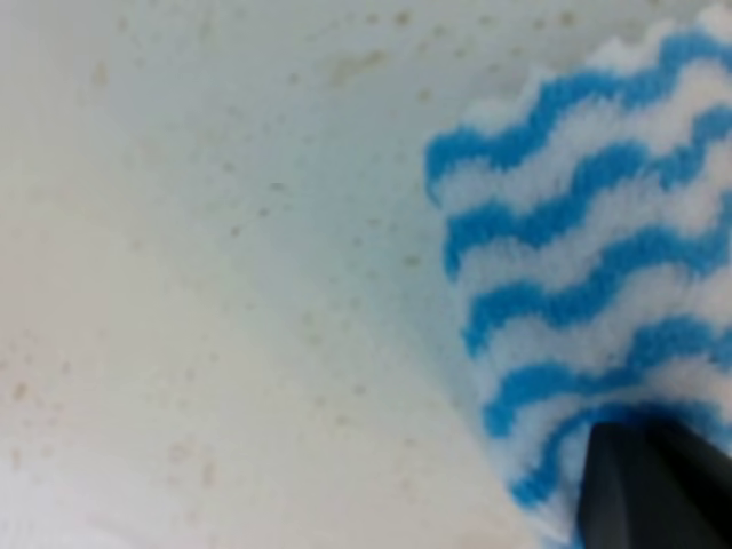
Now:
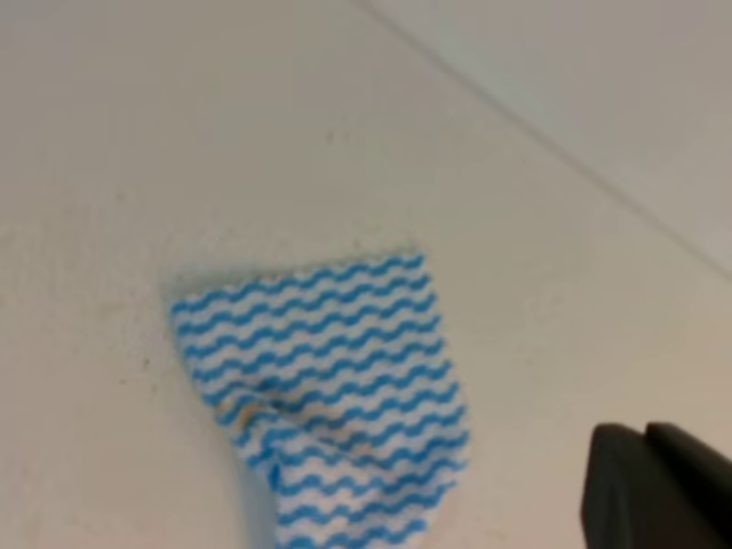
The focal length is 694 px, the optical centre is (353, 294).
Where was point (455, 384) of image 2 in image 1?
out of view
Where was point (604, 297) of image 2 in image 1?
out of view
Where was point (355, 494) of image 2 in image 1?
out of view
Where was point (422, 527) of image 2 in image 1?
out of view
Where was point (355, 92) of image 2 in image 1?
out of view
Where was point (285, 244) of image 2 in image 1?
out of view
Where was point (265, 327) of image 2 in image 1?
out of view
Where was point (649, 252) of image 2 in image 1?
out of view
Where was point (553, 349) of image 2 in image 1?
out of view
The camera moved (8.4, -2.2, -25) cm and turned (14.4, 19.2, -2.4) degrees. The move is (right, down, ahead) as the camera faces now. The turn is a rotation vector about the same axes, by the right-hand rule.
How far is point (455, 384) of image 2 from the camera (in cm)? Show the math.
In image 1: out of view, so can't triangulate
Depth ≈ 42.0 cm
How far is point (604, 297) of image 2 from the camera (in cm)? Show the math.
In image 1: out of view, so can't triangulate
Depth ≈ 44.9 cm
